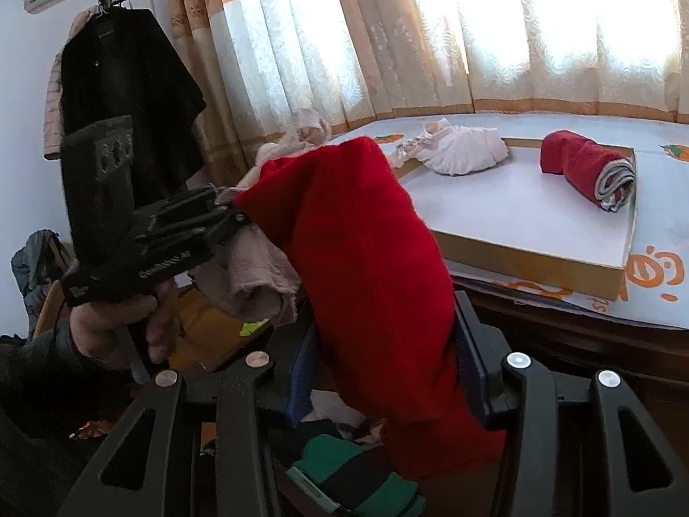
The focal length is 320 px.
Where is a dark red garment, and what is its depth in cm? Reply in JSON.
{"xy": [334, 207], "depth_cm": 9.0}
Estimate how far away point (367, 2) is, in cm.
70.6
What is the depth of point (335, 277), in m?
0.091
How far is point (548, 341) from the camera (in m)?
0.201
